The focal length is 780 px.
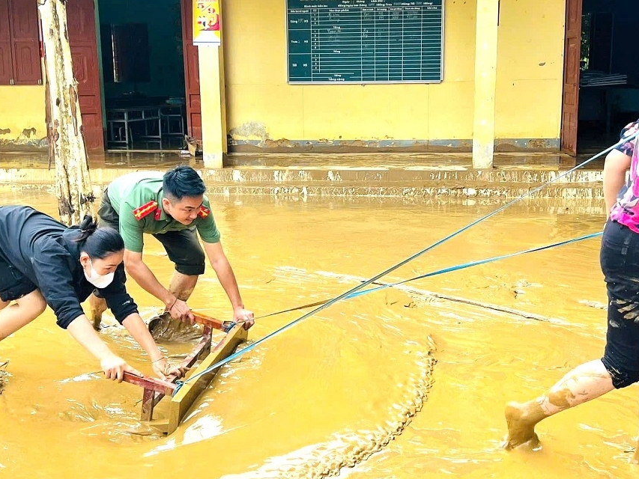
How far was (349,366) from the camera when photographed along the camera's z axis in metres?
4.19

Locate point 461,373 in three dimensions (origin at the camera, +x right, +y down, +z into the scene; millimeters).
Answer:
(752, 711, 4111)

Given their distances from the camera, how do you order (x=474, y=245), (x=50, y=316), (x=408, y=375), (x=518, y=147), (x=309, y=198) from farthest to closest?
(x=518, y=147) → (x=309, y=198) → (x=474, y=245) → (x=50, y=316) → (x=408, y=375)

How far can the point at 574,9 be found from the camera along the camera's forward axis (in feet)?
35.2

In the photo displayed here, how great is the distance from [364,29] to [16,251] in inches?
338

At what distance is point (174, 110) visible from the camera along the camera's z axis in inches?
563

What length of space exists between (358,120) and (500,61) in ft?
7.39

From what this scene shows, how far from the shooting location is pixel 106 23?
1547 centimetres

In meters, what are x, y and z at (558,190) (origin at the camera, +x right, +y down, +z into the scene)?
(2.87, -0.59, 9.34)

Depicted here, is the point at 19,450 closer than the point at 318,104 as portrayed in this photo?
Yes

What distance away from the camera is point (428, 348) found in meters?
4.46

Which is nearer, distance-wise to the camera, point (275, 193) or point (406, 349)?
point (406, 349)

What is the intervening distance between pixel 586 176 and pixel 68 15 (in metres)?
7.83

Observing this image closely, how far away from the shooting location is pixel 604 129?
14334 mm

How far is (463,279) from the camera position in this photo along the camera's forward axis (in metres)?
5.75

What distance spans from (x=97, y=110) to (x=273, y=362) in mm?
8975

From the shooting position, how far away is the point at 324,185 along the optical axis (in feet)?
32.2

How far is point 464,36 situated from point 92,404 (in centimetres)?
900

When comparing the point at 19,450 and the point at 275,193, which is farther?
the point at 275,193

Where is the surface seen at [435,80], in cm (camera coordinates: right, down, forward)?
(172, -235, 1150)

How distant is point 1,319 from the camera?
12.4 feet

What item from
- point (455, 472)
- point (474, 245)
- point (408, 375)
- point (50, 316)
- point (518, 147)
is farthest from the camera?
point (518, 147)

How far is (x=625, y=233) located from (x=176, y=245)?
8.66 feet
